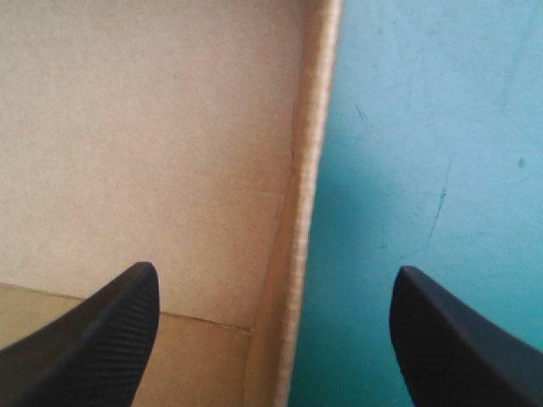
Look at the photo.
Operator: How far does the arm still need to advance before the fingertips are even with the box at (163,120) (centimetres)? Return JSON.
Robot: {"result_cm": 9.8}
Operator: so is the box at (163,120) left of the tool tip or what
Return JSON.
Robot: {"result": true}
